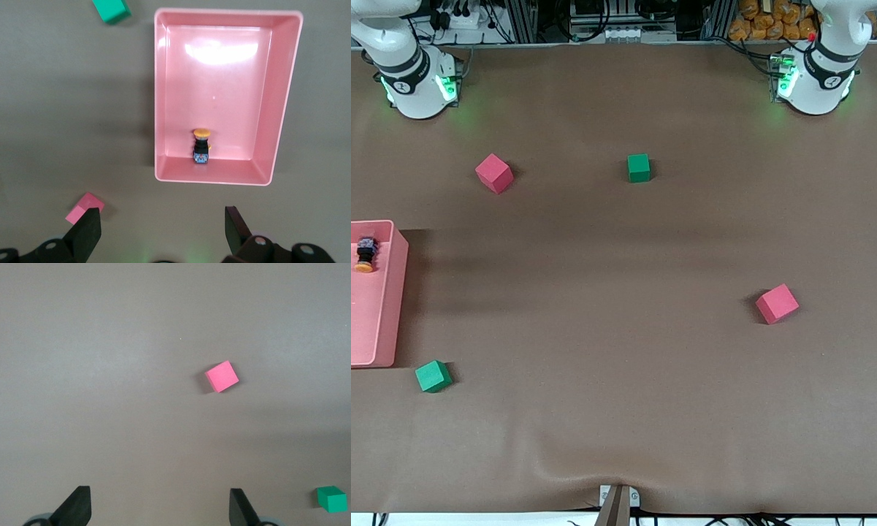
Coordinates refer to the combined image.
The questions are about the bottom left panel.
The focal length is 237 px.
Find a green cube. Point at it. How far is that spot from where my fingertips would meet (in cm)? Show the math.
Where the fingertips would meet: at (160, 501), depth ≈ 16.4 cm
Green cube: at (332, 498), depth ≈ 63.3 cm
Forward = object depth - fingertip depth = 63.3 - 16.4 = 46.9 cm
Right of the fingertips ≈ 43.5 cm
Down from the fingertips ≈ 17.2 cm
Total distance = sqrt(forward^2 + right^2 + down^2) = sqrt(46.9^2 + 43.5^2 + 17.2^2) = 66.2 cm
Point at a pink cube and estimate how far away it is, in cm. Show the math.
Pixel: (222, 376)
Opposite edges: (209, 384), (234, 370)
Apparent size = sqrt((234 - 209)^2 + (384 - 370)^2) = 29 px
True size ≈ 6.9 cm
Depth = focal length * true size / apparent size = 237 * 6.9 / 29 = 56.4 cm
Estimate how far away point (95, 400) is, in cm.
66.6
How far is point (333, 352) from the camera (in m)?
0.62
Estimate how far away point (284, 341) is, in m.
0.63
